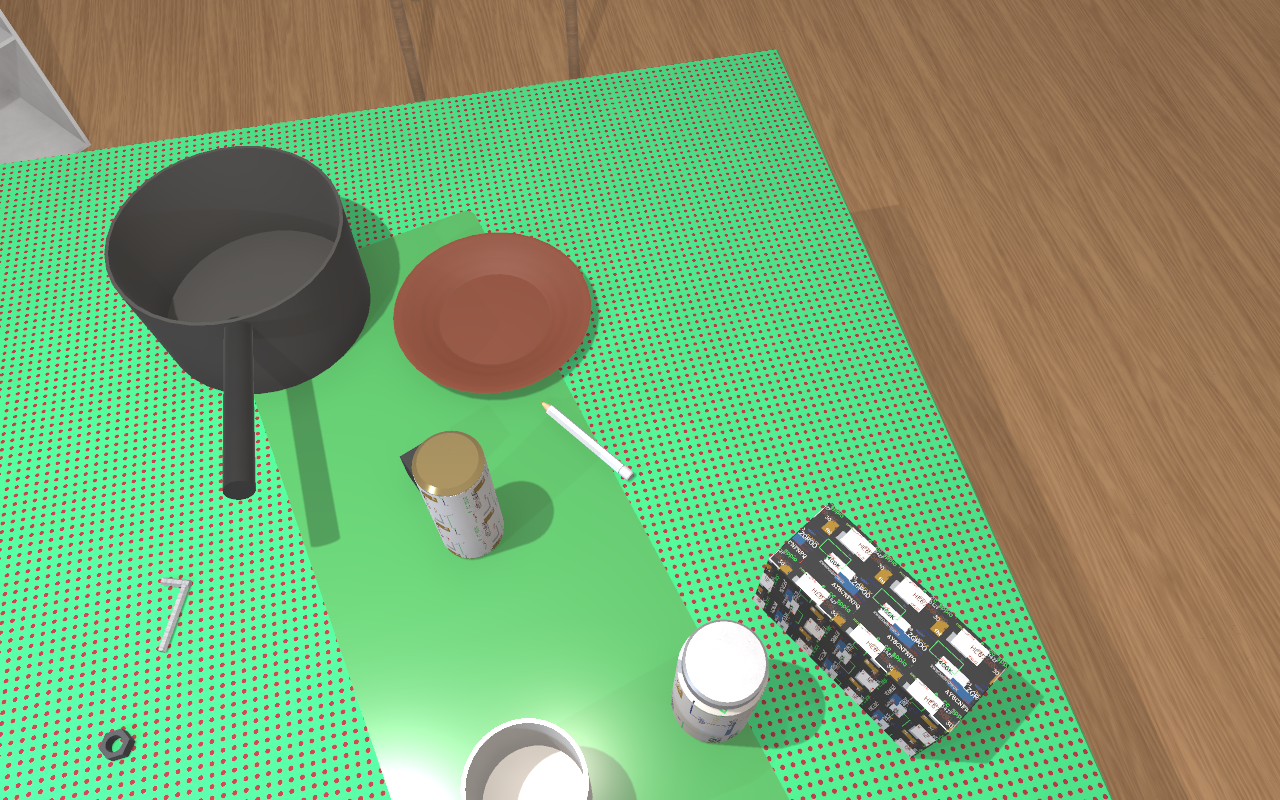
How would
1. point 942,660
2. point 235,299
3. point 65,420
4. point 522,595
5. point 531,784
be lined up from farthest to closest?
1. point 235,299
2. point 65,420
3. point 522,595
4. point 531,784
5. point 942,660

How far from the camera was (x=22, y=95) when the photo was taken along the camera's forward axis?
7.297 ft

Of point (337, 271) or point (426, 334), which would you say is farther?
point (426, 334)

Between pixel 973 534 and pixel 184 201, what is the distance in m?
0.775

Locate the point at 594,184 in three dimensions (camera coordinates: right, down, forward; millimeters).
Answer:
(-48, -229, 993)

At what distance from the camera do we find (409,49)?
213.7cm

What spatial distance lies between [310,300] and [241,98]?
1.753 m

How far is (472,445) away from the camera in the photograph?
685 mm

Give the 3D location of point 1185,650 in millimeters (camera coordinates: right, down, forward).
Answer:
(947, 435, 1624)

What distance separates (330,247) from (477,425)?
0.259 metres

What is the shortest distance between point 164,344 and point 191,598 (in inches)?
8.76

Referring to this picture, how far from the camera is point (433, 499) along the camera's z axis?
0.678m

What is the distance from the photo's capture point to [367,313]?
0.901m

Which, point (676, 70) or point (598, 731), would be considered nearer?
point (598, 731)

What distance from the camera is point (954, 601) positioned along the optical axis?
76.9cm

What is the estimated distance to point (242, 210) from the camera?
0.918 m

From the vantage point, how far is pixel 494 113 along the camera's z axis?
1.044 meters
